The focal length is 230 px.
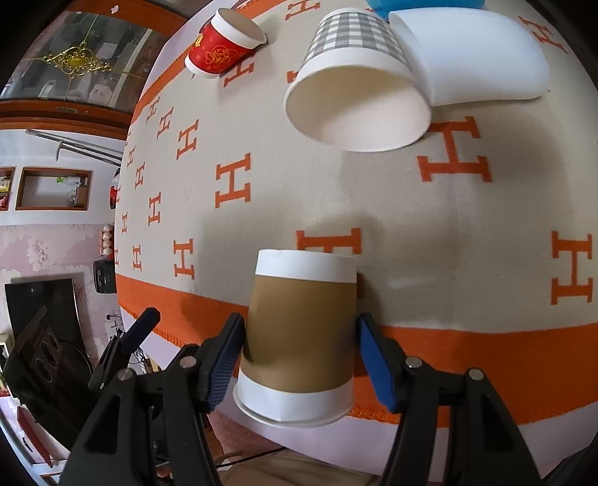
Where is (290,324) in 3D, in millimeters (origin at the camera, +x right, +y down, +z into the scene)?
(-4, 30, 99)

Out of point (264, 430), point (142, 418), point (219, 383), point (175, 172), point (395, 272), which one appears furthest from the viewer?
point (175, 172)

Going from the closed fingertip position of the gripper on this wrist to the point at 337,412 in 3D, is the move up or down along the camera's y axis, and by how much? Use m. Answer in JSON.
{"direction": "down", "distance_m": 0.043}

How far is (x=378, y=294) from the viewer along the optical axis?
0.13 m

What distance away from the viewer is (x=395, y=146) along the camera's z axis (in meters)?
0.12

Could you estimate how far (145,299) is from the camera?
30.9 cm

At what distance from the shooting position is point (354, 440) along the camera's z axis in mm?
138

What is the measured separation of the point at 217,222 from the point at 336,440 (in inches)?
8.79

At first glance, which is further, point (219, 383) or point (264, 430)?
point (264, 430)

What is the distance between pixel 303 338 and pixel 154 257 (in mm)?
279

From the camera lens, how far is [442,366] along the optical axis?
108mm

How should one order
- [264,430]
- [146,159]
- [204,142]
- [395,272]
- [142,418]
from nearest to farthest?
[142,418], [395,272], [264,430], [204,142], [146,159]

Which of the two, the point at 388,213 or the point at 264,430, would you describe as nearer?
the point at 388,213

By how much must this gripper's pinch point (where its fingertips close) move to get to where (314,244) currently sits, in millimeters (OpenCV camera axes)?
(9, -45, 21)

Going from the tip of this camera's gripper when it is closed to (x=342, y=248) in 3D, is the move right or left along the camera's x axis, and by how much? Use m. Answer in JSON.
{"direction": "right", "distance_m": 0.026}

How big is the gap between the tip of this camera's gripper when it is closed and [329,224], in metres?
0.06

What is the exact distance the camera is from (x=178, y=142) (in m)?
0.24

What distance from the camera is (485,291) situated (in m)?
0.10

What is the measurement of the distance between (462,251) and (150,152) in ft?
1.41

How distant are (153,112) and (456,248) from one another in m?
0.51

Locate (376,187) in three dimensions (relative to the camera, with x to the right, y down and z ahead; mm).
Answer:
(46, -42, 128)

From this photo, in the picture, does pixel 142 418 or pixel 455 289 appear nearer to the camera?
pixel 142 418

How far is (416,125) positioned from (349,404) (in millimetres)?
152

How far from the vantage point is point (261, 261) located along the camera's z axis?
113mm

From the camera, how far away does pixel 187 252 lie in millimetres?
229

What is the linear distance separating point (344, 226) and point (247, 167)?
0.327 ft

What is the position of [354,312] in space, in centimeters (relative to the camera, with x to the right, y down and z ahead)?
(2.8, 2.9, 11.4)
